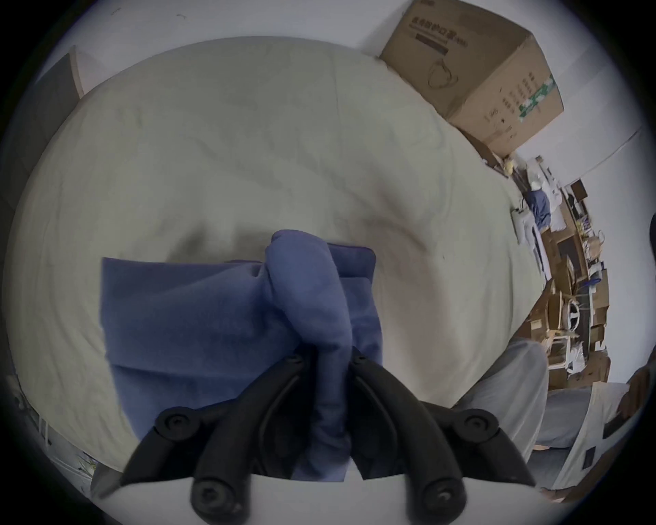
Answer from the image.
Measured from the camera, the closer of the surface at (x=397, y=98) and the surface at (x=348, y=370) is the surface at (x=348, y=370).
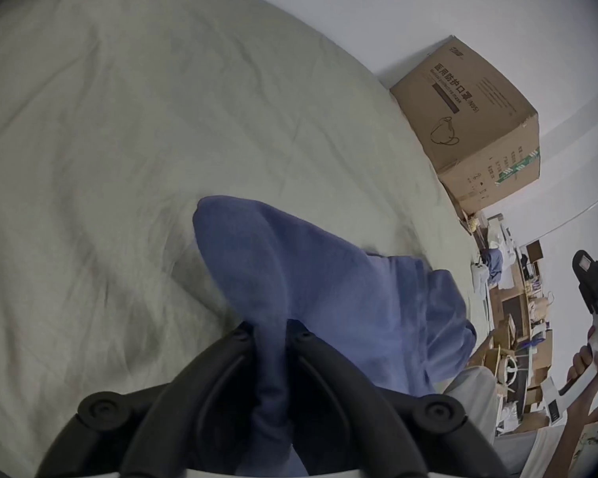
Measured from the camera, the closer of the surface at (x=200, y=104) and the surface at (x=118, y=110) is the surface at (x=118, y=110).
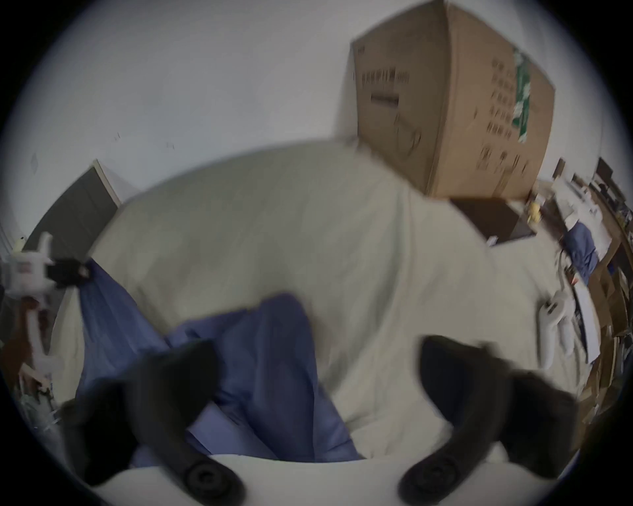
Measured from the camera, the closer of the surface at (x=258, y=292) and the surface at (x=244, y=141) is the surface at (x=258, y=292).
